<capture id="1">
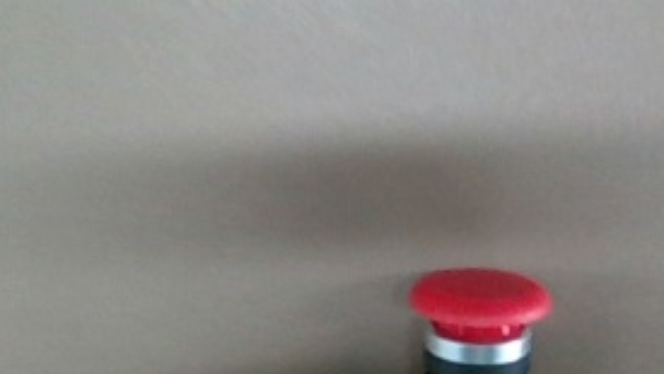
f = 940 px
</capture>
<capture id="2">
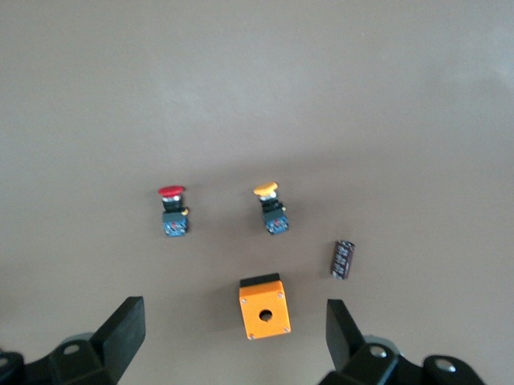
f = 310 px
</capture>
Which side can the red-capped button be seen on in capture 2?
Left
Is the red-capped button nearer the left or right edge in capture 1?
Right
